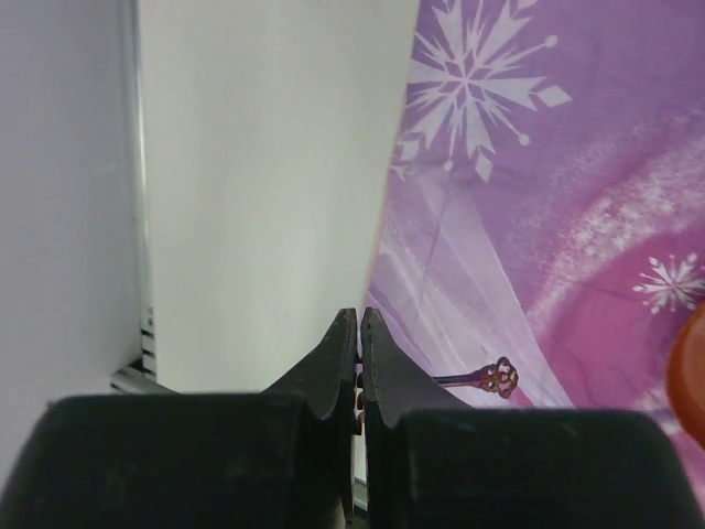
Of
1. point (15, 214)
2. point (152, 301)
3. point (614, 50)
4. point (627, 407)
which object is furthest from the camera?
point (152, 301)

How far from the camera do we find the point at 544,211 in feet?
0.949

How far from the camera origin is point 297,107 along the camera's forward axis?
0.342 m

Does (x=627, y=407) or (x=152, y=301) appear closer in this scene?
(x=627, y=407)

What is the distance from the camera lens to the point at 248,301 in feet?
1.404

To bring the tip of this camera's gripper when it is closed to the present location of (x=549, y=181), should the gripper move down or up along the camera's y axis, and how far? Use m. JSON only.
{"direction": "up", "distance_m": 0.075}

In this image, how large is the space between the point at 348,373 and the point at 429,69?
260 mm

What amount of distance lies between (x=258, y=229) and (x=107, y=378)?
1.125 feet

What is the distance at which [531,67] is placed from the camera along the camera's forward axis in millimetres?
268

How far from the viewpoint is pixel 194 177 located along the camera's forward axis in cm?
40.8

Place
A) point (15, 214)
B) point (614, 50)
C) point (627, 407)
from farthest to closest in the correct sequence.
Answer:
1. point (15, 214)
2. point (627, 407)
3. point (614, 50)

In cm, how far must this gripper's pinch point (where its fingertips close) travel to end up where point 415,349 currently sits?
22.7

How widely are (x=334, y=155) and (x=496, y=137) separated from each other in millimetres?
124

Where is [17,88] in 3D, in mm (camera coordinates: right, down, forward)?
(-297, -154, 371)

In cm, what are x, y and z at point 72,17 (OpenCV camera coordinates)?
(-26.3, -22.8, 39.2)

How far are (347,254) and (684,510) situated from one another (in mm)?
338

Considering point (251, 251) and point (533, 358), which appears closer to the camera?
point (533, 358)

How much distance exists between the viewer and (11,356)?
1.429 feet

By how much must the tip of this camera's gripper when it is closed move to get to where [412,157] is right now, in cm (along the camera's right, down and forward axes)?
(3.9, -9.9, 16.7)

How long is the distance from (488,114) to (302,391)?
26.0cm

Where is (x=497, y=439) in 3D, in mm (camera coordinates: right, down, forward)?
(10, 13, 32)

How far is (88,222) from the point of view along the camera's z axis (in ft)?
1.532

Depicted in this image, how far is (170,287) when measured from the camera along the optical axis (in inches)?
18.46

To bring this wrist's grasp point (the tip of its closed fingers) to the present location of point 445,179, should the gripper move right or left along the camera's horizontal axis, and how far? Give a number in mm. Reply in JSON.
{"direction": "right", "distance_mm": 62}

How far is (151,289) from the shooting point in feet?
1.594

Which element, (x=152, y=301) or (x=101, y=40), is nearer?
(x=101, y=40)

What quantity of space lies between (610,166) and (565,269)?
0.072 m
